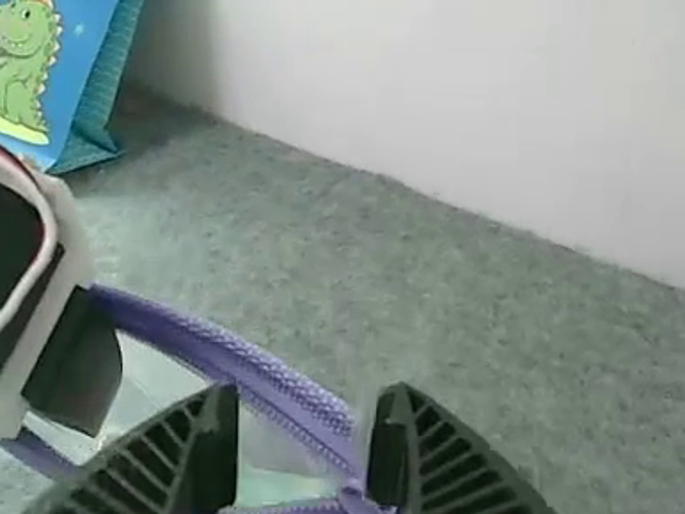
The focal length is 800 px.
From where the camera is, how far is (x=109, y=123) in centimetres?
63.3

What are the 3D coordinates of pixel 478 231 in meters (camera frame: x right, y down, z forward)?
(0.086, -0.016, 0.512)

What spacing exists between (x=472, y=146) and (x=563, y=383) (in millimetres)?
200

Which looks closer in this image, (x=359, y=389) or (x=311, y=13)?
(x=359, y=389)

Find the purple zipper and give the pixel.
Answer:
(236,358)

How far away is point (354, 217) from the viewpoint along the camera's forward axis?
52.7 cm

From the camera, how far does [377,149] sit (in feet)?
1.961

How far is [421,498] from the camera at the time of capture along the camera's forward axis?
0.324ft

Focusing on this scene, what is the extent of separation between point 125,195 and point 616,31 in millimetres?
328

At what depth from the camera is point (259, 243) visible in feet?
1.651

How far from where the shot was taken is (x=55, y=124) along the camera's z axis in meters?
0.603

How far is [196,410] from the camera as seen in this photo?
121mm

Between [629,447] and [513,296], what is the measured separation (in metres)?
0.112

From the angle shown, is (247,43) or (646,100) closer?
(646,100)

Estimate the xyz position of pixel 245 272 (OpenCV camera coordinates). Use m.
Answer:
(-0.058, 0.009, 0.480)

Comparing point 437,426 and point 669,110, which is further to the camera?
point 669,110

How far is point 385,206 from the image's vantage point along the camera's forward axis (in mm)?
537

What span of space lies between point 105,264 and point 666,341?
32.3 centimetres
